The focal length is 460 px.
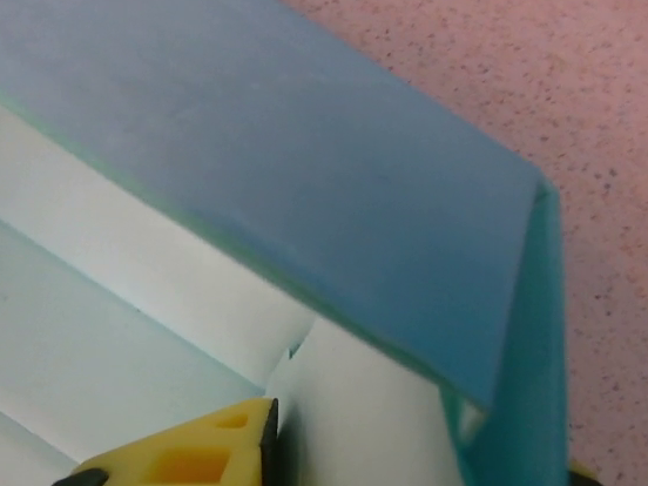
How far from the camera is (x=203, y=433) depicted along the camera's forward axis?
0.072m

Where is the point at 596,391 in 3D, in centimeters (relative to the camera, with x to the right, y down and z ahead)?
(11.8, 6.4, 19.8)

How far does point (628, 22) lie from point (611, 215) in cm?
12.2

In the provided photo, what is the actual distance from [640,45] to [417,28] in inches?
5.08

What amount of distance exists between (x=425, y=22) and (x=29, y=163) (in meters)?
0.204

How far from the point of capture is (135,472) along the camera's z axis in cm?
6.1

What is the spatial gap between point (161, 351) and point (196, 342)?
1.4 cm

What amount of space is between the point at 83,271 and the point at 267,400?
13.3 cm

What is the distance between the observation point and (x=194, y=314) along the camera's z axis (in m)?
0.185

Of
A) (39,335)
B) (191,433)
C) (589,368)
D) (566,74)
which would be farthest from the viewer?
(566,74)

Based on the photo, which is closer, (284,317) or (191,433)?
(191,433)

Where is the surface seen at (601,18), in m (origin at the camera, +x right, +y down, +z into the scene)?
(0.157, -0.127, 0.261)

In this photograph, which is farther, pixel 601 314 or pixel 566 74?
pixel 566 74

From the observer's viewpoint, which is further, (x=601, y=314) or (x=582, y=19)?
(x=582, y=19)

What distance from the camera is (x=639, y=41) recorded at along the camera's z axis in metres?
0.259

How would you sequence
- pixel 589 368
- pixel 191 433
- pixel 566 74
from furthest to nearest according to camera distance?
pixel 566 74
pixel 589 368
pixel 191 433

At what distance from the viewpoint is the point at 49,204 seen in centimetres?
18.8

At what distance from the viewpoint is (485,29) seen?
249 millimetres

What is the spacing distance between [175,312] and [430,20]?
0.647 ft

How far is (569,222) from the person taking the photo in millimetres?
220

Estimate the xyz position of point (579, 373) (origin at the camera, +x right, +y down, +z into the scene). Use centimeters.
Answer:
(11.1, 5.7, 19.9)

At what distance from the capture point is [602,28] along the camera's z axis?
0.259m

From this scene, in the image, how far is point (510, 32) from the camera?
0.821 ft
